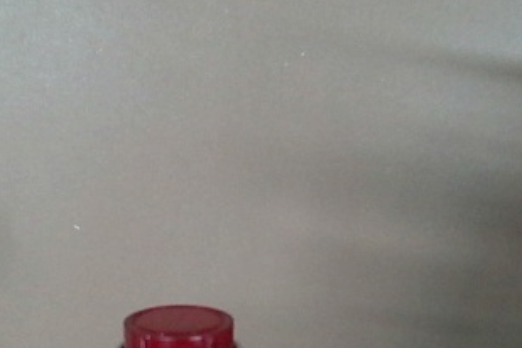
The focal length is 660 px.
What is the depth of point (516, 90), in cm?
33.9
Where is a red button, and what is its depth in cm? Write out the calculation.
Position in the image: (168, 338)
Opposite edges: (124, 337), (233, 337)
Apparent size = 233 - 124 = 109 px
Physical size ≈ 2.3 cm
Distance = focal length * physical size / apparent size = 660 * 2.3 / 109 = 13.9 cm
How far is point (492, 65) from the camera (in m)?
0.34
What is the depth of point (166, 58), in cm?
33.3
